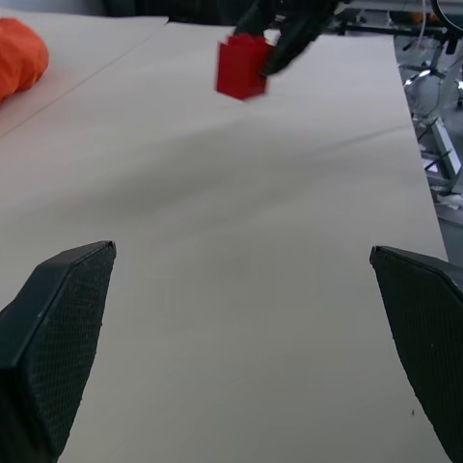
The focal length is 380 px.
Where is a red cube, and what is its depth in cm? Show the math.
Pixel: (243, 55)
Edge pixels: (238, 98), (247, 33)
Size in the image = √((247 - 238)² + (98 - 33)²) = 66 px
Real size ≈ 5.0 cm
Depth = focal length · real size / size in the image = 380 · 5.0 / 66 = 28.8 cm
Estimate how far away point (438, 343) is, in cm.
7.1
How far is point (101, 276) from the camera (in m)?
0.092
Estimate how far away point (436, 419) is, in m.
0.072
